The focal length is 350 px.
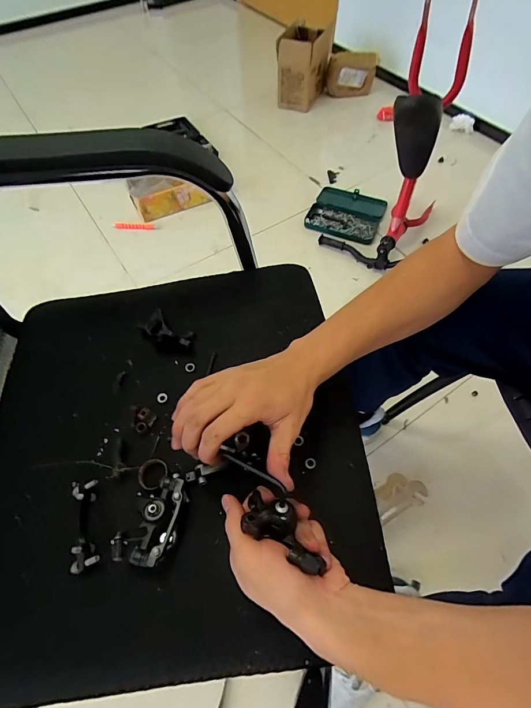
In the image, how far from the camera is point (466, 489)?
79.8 cm

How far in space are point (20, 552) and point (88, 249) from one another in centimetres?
95.5

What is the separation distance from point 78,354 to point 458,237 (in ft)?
1.560

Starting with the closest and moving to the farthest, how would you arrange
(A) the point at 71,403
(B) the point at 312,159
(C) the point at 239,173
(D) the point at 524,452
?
(A) the point at 71,403 < (D) the point at 524,452 < (C) the point at 239,173 < (B) the point at 312,159

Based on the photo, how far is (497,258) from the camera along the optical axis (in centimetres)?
33.1

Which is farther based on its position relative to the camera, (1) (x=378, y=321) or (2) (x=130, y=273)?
(2) (x=130, y=273)

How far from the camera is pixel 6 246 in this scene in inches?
43.56

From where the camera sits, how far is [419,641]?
0.232 m

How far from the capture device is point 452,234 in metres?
0.362

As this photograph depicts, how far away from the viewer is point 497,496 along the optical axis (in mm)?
788

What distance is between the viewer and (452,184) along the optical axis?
1327 mm

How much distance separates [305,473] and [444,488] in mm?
582

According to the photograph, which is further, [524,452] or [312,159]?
[312,159]

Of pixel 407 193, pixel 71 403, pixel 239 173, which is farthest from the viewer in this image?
pixel 239 173

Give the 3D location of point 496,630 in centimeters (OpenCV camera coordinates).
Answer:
(15.5, 18.6, 23.5)

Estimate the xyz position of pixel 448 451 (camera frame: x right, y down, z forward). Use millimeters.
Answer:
(440, 234, 845)

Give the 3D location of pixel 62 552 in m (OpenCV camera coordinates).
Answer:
(-0.204, 0.199, 0.352)

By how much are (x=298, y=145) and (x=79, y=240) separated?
97.3 cm

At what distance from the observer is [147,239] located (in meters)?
1.190

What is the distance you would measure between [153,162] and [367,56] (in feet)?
5.364

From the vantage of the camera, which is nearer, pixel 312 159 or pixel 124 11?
pixel 312 159

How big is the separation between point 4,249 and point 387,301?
1237mm

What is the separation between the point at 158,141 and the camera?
0.353 m
